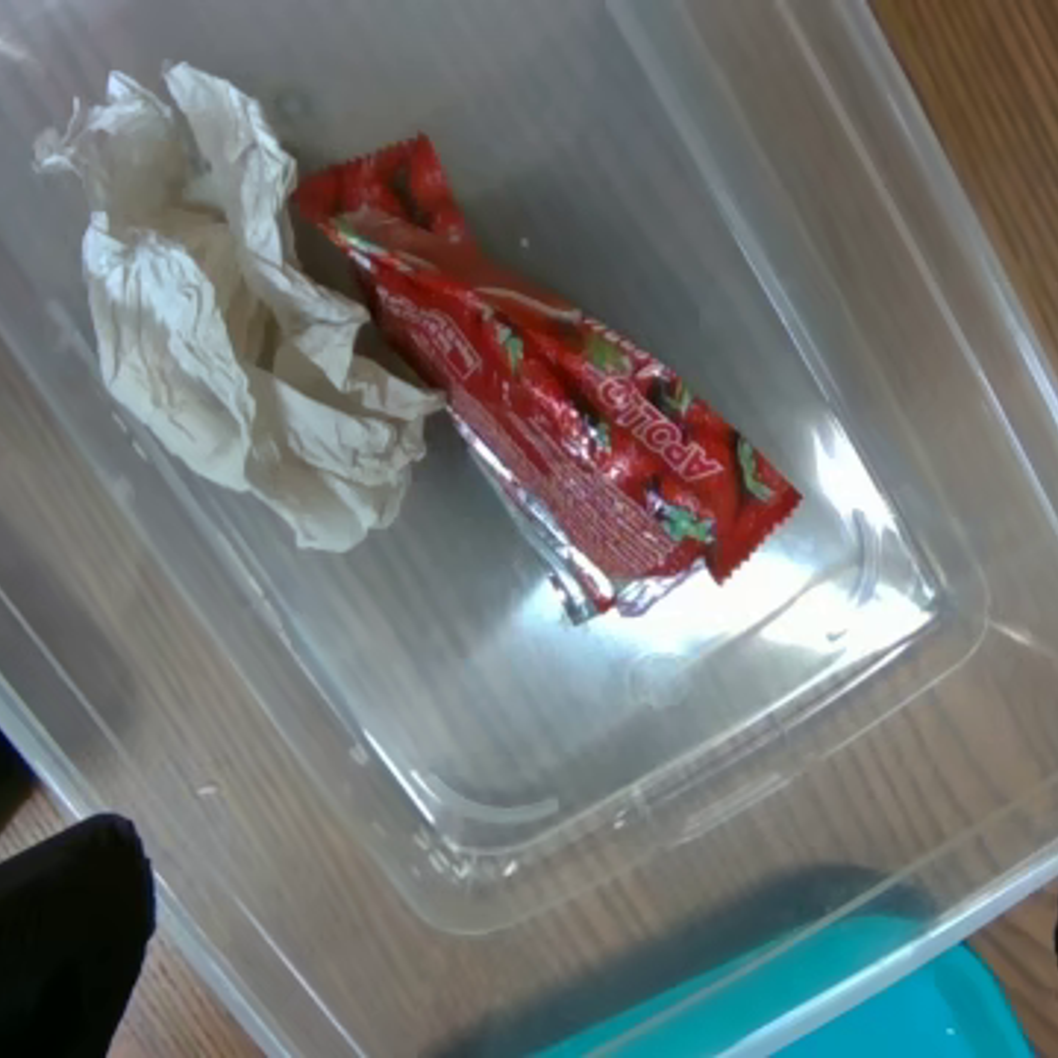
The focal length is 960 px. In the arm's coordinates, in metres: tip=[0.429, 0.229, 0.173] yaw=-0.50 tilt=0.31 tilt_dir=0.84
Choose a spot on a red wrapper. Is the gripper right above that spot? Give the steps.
Red wrapper: at (648, 498)
Where the gripper would land: (564, 570)
Error right in the picture ≈ 0.019 m
Error up in the picture ≈ 0.021 m
Picture right, in the arm's axes = (cos(yaw), sin(yaw)) = (cos(-0.50), sin(-0.50)) = (0.878, -0.479)
Picture up, in the arm's axes = (-sin(yaw), cos(yaw)) = (0.479, 0.878)
Move = error right × picture right + error up × picture up = 0.019 × (0.878, -0.479) + 0.021 × (0.479, 0.878) = (0.027, 0.009) m
New position = tip + move = (0.429, 0.229) + (0.027, 0.009) = (0.456, 0.238) m
Distance to move = √(0.027² + 0.009²) = 0.028 m
Lined up (within 0.02 m)? 0.028 ≥ 0.02, so no
